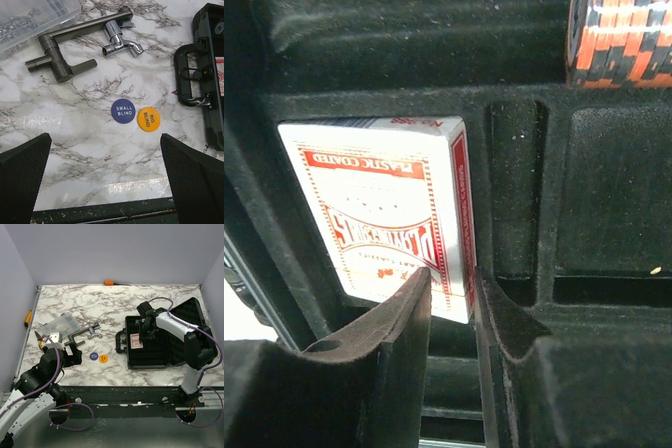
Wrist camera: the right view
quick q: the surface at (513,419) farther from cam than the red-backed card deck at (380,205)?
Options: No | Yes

No

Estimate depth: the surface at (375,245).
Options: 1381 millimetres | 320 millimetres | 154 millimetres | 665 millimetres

154 millimetres

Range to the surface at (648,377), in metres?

0.031 metres.

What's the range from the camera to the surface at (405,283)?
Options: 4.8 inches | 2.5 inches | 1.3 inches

4.8 inches

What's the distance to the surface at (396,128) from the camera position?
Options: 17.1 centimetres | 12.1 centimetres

12.1 centimetres

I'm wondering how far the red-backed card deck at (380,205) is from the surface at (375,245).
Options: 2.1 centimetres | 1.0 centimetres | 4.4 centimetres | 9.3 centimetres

2.1 centimetres

